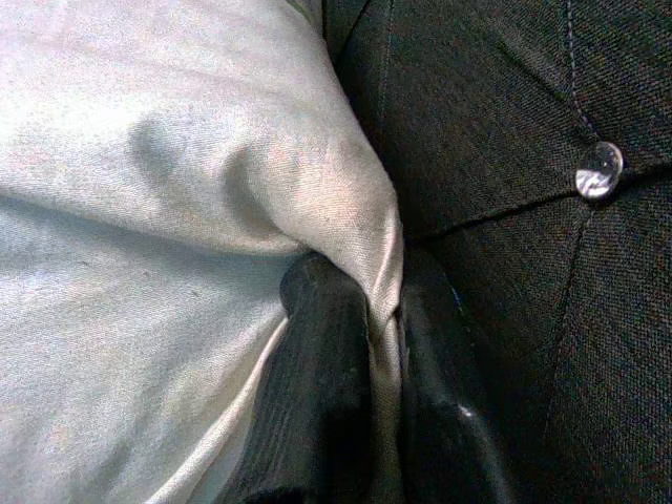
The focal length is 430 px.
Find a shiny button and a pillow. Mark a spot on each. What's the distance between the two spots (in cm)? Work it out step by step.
Shiny button: at (601, 170), depth ≈ 11.0 cm
Pillow: at (185, 149), depth ≈ 8.2 cm
Offset across the image ≈ 9.6 cm
Depth offset = 11.0 − 8.2 = 2.8 cm
Straight-line distance = √(offset across the image² + depth offset²) = √(9.6² + 2.8²) = 10.0 cm
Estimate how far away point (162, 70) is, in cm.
9.1
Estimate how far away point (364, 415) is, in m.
0.061
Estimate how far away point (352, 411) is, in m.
0.059
